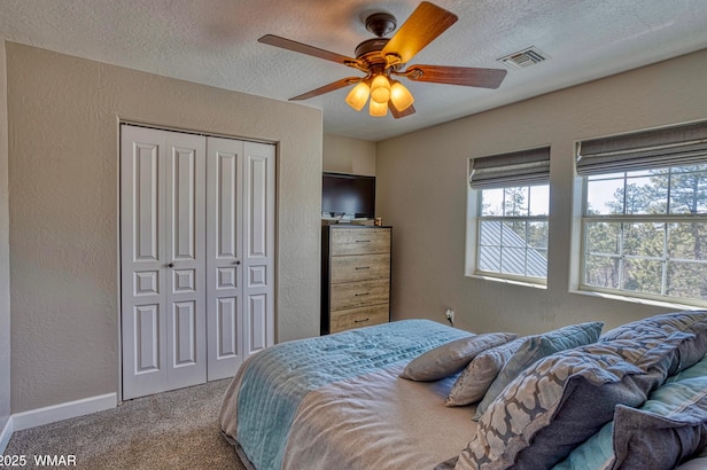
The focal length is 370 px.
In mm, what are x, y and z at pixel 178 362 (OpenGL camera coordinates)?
(-1402, -1027, -2941)

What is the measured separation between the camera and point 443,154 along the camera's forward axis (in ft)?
13.1

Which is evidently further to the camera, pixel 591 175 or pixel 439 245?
pixel 439 245

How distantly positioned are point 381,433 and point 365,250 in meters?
2.94

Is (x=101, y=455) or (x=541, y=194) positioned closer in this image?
(x=101, y=455)

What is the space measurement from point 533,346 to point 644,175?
214 centimetres

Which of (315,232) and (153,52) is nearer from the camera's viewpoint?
(153,52)

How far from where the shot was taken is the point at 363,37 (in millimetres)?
2193

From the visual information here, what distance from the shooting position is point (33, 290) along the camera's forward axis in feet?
7.81

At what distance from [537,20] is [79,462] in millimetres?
3471

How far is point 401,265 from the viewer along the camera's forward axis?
449 cm

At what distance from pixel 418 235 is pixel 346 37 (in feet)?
8.25

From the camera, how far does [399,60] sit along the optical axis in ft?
6.01

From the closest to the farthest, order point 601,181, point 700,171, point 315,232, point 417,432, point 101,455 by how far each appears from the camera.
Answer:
point 417,432 < point 101,455 < point 700,171 < point 601,181 < point 315,232

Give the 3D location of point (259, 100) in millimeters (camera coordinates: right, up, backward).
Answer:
(-809, 1167, -3201)

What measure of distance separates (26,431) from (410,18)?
3.21 meters

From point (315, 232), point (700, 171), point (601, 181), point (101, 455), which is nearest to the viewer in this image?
point (101, 455)

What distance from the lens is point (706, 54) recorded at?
7.55 ft

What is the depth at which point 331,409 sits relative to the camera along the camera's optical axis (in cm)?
142

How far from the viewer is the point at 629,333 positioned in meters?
1.32

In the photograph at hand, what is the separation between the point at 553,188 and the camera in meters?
3.06

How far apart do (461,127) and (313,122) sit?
1.51m

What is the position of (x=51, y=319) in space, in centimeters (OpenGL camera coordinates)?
(-201, -56, -243)
